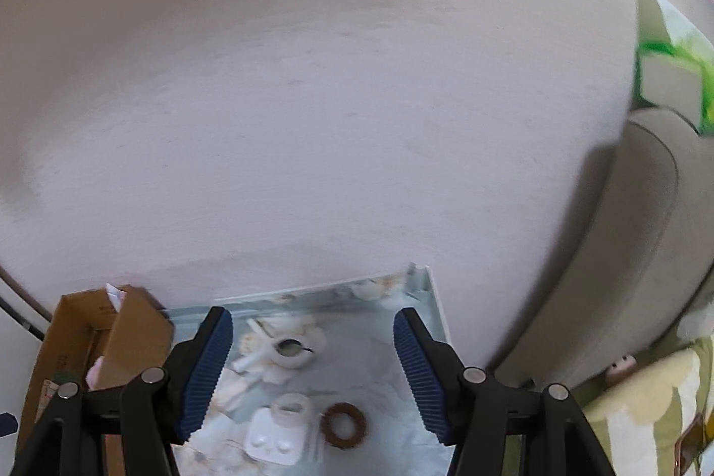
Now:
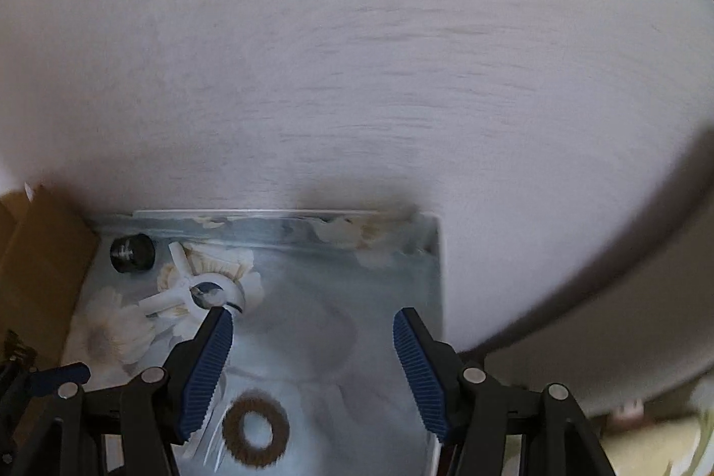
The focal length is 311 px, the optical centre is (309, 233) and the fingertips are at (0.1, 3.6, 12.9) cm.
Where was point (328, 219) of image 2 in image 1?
[360, 283]
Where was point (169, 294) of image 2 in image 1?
[254, 354]
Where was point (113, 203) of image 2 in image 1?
[189, 296]
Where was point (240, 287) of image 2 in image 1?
[309, 338]
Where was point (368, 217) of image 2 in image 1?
[384, 276]
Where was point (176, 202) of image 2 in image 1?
[247, 290]
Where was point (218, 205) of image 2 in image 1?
[281, 287]
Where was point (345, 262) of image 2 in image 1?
[376, 308]
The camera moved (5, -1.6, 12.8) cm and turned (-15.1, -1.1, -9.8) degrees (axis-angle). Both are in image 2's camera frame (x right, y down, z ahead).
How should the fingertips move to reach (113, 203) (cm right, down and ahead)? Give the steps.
In image 1: (189, 296)
Lens distortion: too large to triangulate
Depth by eye ~ 27.1 cm
Right of the camera ~ -20.1 cm
Down from the camera ~ -3.1 cm
From the fingertips = (right, down, depth) - fingertips = (-20.1, -3.1, 27.1) - (0.1, 3.6, 12.9) = (-20.2, -6.7, 14.2) cm
Would closing now pinch that exact spot? no
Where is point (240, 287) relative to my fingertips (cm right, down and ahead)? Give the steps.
In image 1: (309, 338)
Lens distortion: small
With the camera's turn undone = (309, 338) rotated by (15.1, 1.1, 9.8) degrees = (305, 252)
Parallax in x = 305 - 240 = 65 px
Pixels from centre = 305 - 309 = -4 px
Depth = (focal length * move right - pixels from centre * move ahead) / parallax = (311 * 5 - (-4) * 12.8) / 65 = (1555 - (-51.2)) / 65 = 1606.2 / 65 = 24.7 cm
Right of the camera ~ -5.7 cm
Down from the camera ~ 4.4 cm
From the fingertips = (right, down, depth) - fingertips = (-5.7, 4.4, 24.7) - (0.1, 3.6, 12.9) = (-5.8, 0.8, 11.8) cm
Would closing now pinch that exact spot? no
